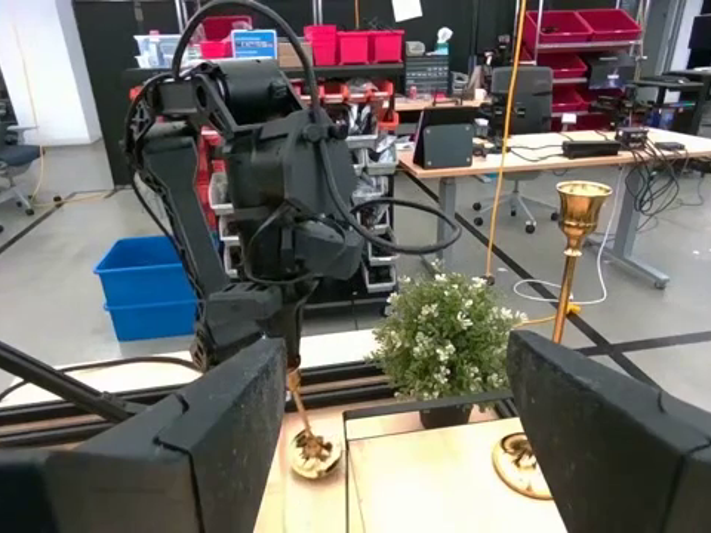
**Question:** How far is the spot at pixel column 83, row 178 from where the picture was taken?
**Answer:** ~15.6 ft.

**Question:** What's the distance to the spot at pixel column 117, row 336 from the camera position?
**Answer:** ~7.6 ft.

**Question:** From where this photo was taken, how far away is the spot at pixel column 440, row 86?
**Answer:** ~14.6 ft.

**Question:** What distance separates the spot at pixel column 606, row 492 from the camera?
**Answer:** ~0.2 ft.

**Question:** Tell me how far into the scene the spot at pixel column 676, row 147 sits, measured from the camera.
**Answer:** ~8.2 ft.

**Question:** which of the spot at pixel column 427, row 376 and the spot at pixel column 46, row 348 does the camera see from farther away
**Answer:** The spot at pixel column 46, row 348.

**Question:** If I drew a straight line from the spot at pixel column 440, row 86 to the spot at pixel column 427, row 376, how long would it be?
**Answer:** ~14.3 ft.

